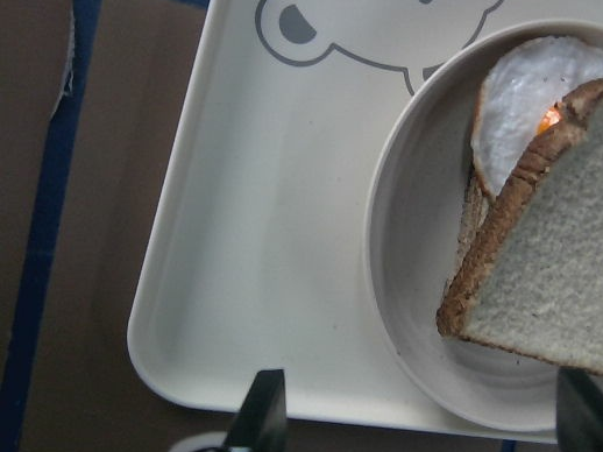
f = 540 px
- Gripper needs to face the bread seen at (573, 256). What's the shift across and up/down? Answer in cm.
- 7.7 cm right, 2.1 cm up
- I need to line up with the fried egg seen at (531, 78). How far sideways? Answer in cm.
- 5.7 cm right
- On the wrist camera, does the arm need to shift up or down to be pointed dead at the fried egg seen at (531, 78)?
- up
